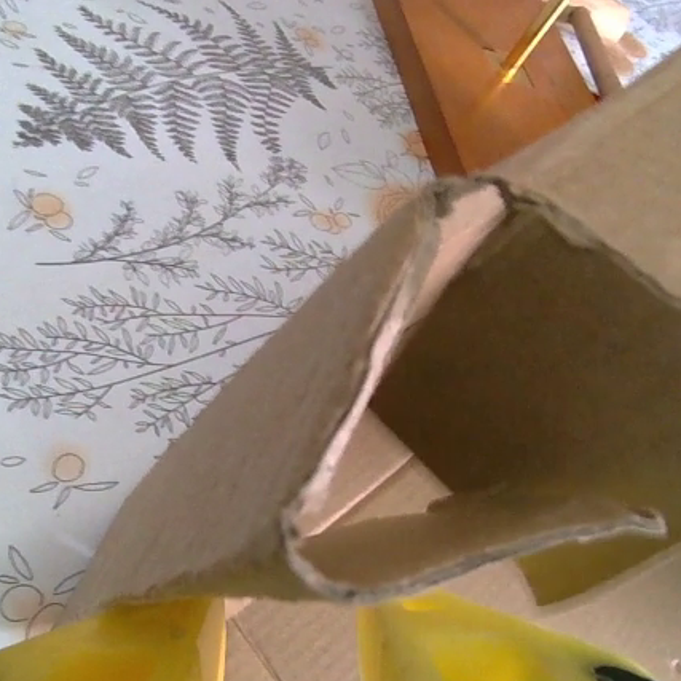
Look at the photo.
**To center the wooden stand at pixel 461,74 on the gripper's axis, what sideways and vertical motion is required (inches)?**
right 3.5 in / up 2.9 in

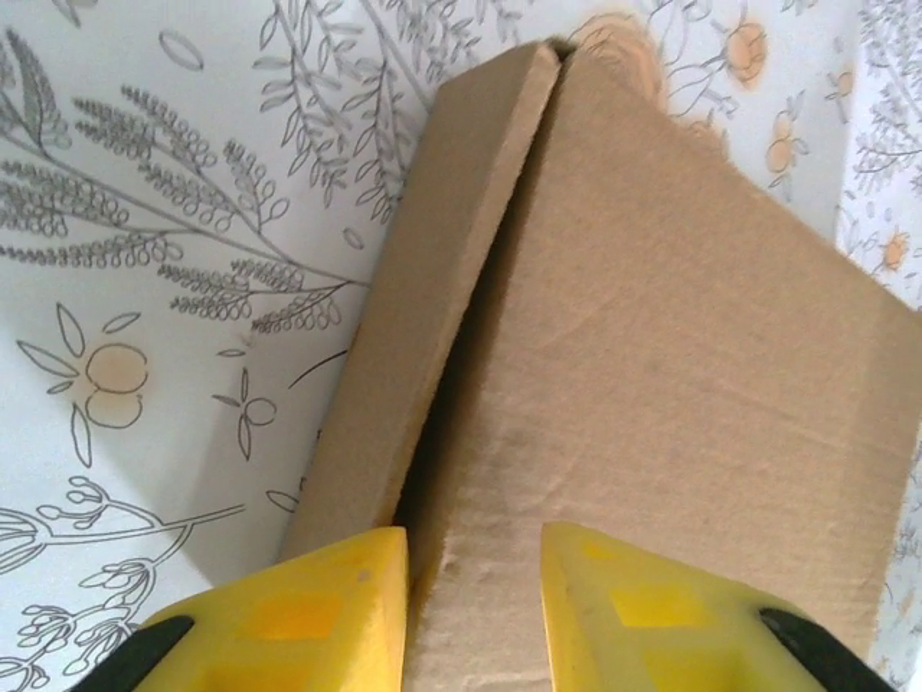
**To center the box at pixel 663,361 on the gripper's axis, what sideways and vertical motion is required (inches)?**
right 1.5 in / up 0.7 in

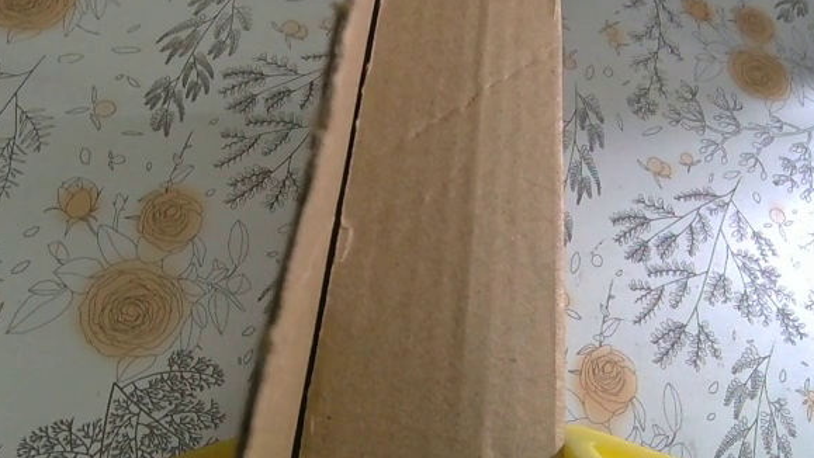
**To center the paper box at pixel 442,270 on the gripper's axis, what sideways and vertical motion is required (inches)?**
right 0.2 in / up 1.1 in

